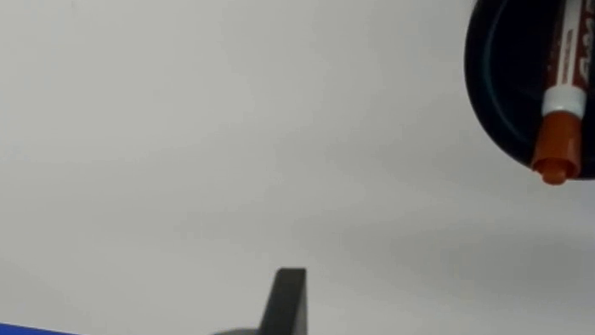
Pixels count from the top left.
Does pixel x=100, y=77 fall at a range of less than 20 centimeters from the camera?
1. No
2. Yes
1
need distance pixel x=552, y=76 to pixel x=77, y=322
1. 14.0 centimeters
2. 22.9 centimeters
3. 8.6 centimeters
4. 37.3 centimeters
4
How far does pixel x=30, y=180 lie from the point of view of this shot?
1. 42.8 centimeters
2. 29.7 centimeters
1
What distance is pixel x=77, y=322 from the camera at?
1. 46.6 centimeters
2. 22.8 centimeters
1
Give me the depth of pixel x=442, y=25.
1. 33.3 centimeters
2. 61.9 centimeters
1
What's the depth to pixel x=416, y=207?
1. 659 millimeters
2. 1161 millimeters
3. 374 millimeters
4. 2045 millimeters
3
